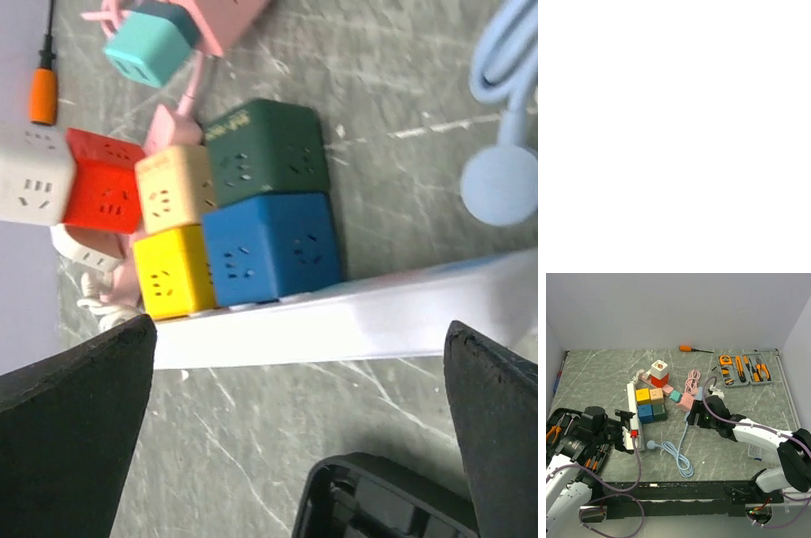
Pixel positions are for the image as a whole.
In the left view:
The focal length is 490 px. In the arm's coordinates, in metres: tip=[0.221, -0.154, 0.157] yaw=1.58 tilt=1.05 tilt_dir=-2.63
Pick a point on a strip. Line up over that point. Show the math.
Strip: at (350, 325)
Spot straight below the gripper: (395, 315)
Gap right in the image ≈ -0.024 m
Gap up in the image ≈ -0.006 m
Image right, in the arm's axes = (cos(yaw), sin(yaw)) = (cos(1.58), sin(1.58)) = (-0.009, 1.000)
Image up, in the arm's axes = (-sin(yaw), cos(yaw)) = (-1.000, -0.009)
Move = gap right × image right + gap up × image up = -0.024 × (-0.009, 1.000) + (-0.006) × (-1.000, -0.009) = (0.006, -0.024) m
Goal = tip + move = (0.221, -0.154) + (0.006, -0.024) = (0.227, -0.178) m
Length of the move = √(0.006² + (-0.024)²) = 0.025 m
Lined up before the move (within 0.02 m)? 0.025 ≥ 0.02, so no
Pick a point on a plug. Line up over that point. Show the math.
Plug: at (506, 185)
Spot straight below the gripper: (395, 315)
Gap right in the image ≈ 0.026 m
Gap up in the image ≈ 0.056 m
Image right, in the arm's axes = (cos(yaw), sin(yaw)) = (cos(1.58), sin(1.58)) = (-0.009, 1.000)
Image up, in the arm's axes = (-sin(yaw), cos(yaw)) = (-1.000, -0.009)
Move = gap right × image right + gap up × image up = 0.026 × (-0.009, 1.000) + 0.056 × (-1.000, -0.009) = (-0.056, 0.025) m
Goal = tip + move = (0.221, -0.154) + (-0.056, 0.025) = (0.165, -0.129) m
Length of the move = √((-0.056)² + 0.025²) = 0.061 m
Lined up before the move (within 0.02 m)? 0.061 ≥ 0.02, so no
